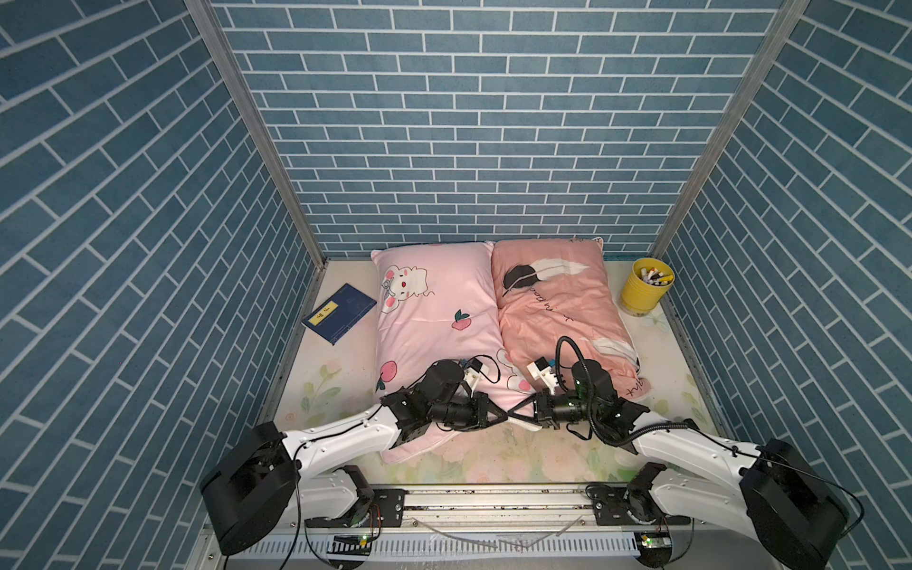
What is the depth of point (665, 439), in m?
0.56
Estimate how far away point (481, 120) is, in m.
0.90
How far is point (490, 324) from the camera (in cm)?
92.4
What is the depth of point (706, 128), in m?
0.92
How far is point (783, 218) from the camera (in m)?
0.75
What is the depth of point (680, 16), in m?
0.73
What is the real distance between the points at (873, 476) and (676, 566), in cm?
37.1
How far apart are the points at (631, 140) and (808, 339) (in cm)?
60.7
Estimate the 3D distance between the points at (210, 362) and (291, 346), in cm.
31.5
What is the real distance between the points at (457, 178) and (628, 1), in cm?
54.5
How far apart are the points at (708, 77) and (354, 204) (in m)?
0.99
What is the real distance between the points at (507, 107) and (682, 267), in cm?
73.6
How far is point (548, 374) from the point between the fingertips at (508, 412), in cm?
12.3
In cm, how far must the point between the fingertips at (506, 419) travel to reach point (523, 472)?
15.2
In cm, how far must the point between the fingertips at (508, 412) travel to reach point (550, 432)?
17.1
